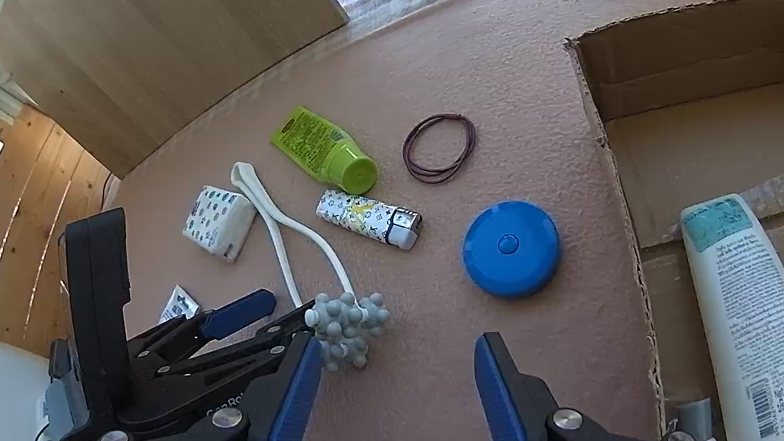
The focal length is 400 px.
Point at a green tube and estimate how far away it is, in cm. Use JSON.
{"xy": [324, 151], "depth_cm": 28.2}
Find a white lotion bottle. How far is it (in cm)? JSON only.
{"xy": [717, 238], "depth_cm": 12.4}
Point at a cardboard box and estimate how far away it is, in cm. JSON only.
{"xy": [696, 93], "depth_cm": 16.1}
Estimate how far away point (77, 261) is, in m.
0.12
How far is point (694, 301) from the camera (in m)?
0.14
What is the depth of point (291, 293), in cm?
26.4
